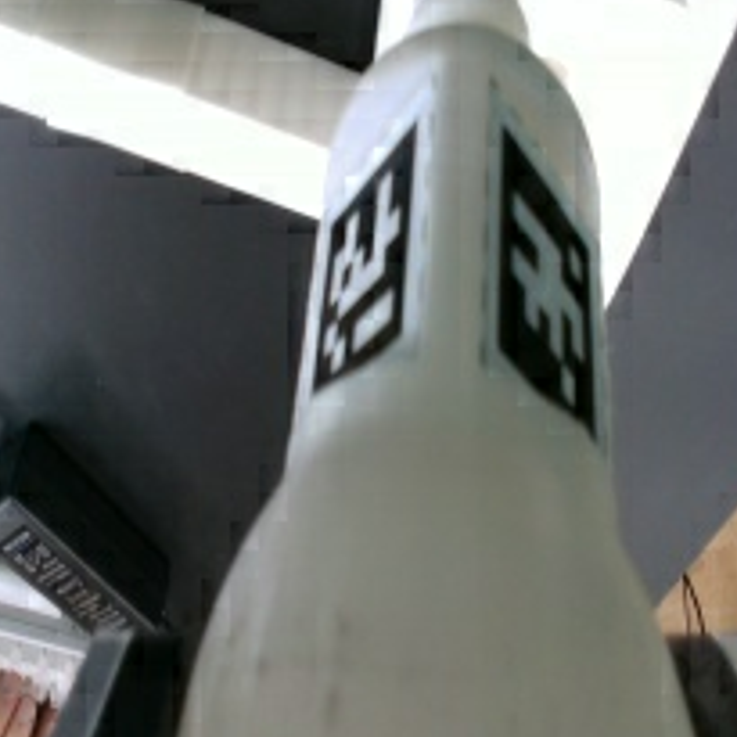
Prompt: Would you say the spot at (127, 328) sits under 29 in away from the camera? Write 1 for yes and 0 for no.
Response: 1

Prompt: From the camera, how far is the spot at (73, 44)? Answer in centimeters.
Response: About 20 cm from the camera.

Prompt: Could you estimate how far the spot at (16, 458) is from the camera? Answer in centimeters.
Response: Approximately 34 cm.

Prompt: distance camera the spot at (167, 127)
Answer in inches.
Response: Roughly 8 in.

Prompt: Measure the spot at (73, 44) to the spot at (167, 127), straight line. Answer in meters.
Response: Best guess: 0.03 m.

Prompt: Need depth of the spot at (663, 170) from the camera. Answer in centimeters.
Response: It's roughly 20 cm from the lens.

